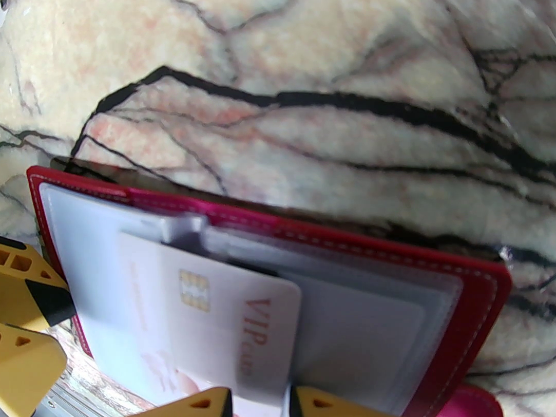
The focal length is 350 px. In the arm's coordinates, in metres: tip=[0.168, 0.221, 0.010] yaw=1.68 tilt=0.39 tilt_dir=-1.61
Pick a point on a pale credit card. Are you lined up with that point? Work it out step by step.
Pale credit card: at (255, 317)
Going straight down, the gripper lands at: (272, 373)
Error right in the picture ≈ -0.005 m
Error up in the picture ≈ 0.023 m
Picture right, in the arm's axes = (cos(yaw), sin(yaw)) = (cos(1.68), sin(1.68)) = (-0.109, 0.994)
Picture up, in the arm's axes = (-sin(yaw), cos(yaw)) = (-0.994, -0.109)
Move = error right × picture right + error up × picture up = -0.005 × (-0.109, 0.994) + 0.023 × (-0.994, -0.109) = (-0.022, -0.007) m
Target = tip + move = (0.168, 0.221) + (-0.022, -0.007) = (0.146, 0.214) m
Length of the move = √((-0.022)² + (-0.007)²) = 0.023 m
Lined up (within 0.02 m)? 0.023 ≥ 0.02, so no
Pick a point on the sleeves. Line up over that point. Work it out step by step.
Sleeves: at (98, 279)
Going straight down, the gripper lands at: (272, 373)
Error right in the picture ≈ -0.064 m
Error up in the picture ≈ 0.014 m
Picture right, in the arm's axes = (cos(yaw), sin(yaw)) = (cos(1.68), sin(1.68)) = (-0.109, 0.994)
Picture up, in the arm's axes = (-sin(yaw), cos(yaw)) = (-0.994, -0.109)
Move = error right × picture right + error up × picture up = -0.064 × (-0.109, 0.994) + 0.014 × (-0.994, -0.109) = (-0.007, -0.065) m
Target = tip + move = (0.168, 0.221) + (-0.007, -0.065) = (0.161, 0.156) m
Length of the move = √((-0.007)² + (-0.065)²) = 0.065 m
Lined up to begin with (within 0.02 m)? 0.065 ≥ 0.02, so no
